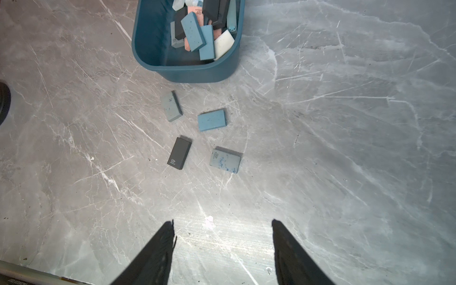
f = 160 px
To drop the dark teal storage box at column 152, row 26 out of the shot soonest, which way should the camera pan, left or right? right
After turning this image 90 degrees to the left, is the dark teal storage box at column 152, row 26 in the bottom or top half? bottom
